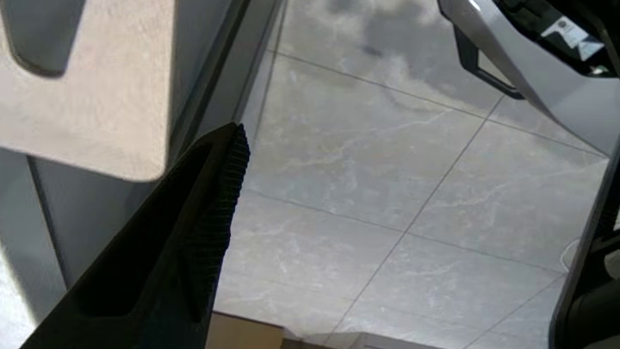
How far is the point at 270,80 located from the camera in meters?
1.39

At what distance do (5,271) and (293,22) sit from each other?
0.96 m

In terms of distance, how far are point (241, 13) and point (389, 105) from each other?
0.48m

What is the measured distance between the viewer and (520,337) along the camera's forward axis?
7.413 feet

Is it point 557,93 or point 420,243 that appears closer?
point 557,93

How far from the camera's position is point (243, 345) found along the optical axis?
255.9 centimetres

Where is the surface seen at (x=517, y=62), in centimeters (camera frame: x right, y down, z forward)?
(34.7, -18.8, 88.6)

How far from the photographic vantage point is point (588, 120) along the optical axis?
3.094ft

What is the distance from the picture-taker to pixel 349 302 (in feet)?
7.60

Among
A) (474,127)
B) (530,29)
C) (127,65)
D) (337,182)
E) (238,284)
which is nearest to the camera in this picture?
(127,65)

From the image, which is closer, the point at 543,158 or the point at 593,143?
the point at 593,143

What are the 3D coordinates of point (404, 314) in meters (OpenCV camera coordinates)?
(0.396, 0.587, 2.308)

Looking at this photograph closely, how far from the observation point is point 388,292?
85.12 inches

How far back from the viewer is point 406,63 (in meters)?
1.24

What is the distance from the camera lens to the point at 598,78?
87.3cm

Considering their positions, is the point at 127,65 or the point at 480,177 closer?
the point at 127,65

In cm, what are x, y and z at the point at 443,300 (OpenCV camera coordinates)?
(52.2, 49.0, 212.5)

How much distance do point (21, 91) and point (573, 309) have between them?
42.9 centimetres

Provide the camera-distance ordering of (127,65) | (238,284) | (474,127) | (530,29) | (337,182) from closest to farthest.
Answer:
(127,65) < (530,29) < (474,127) < (337,182) < (238,284)

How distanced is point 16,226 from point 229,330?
7.660ft

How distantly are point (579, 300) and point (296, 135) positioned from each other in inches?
44.54

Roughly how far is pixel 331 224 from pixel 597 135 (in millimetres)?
1024

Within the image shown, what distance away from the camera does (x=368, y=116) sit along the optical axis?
55.48 inches
